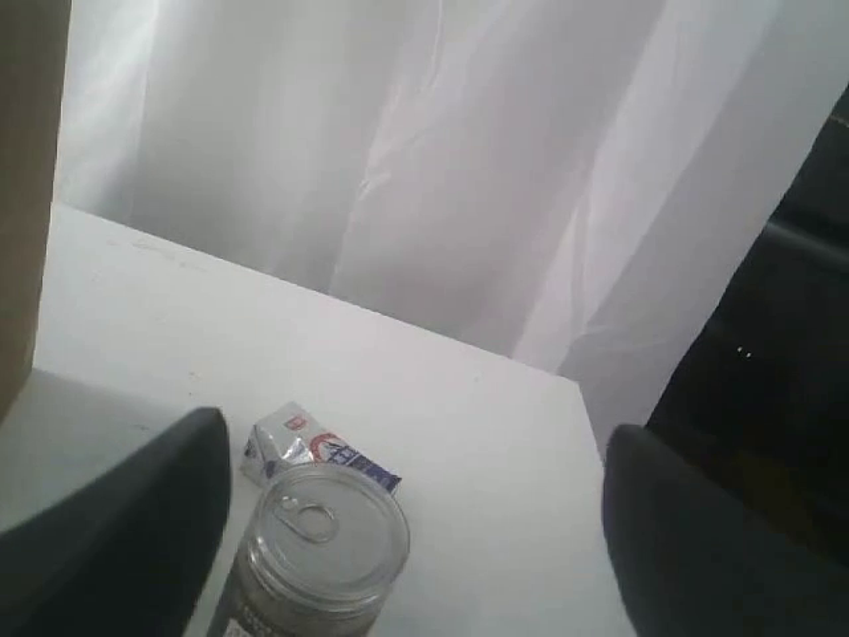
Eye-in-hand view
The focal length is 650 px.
Prompt: You're trying to reach the dark jar at pixel (320,559). Move left or right?
A: left B: right
Response: A

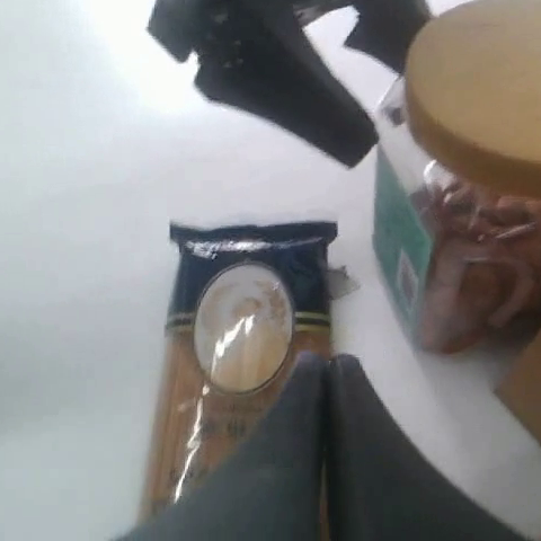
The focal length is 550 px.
Prompt: You're trying to reach the spaghetti packet at pixel (245,327). Move left or right?
A: right B: left
Response: B

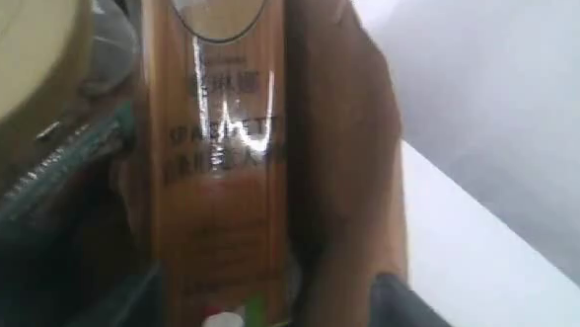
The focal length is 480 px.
Prompt: You're trying to reach the brown paper bag at pixel (346,205). Move left or right?
A: right B: left
Response: A

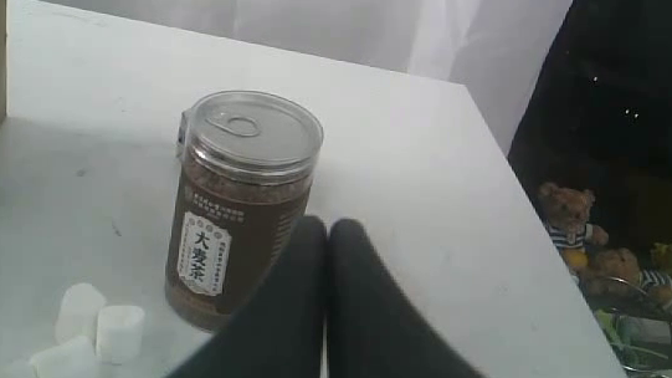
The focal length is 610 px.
Prompt: You're trying to reach the dark silver-lidded jar. Move left or right?
A: left B: right
Response: A

